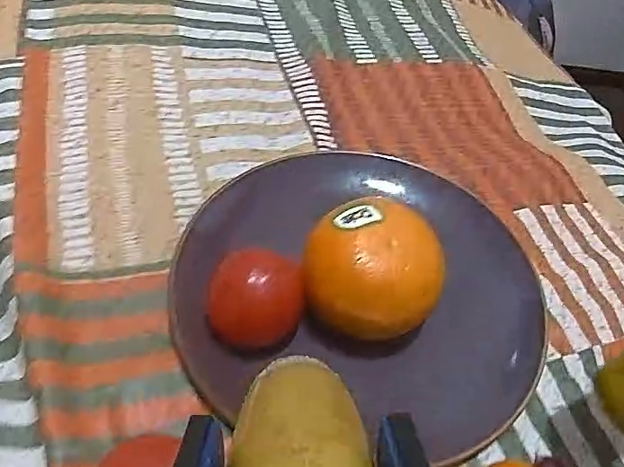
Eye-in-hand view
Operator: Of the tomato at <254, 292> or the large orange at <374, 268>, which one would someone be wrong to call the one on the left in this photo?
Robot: The large orange
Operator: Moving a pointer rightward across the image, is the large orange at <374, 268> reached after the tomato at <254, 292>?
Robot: Yes
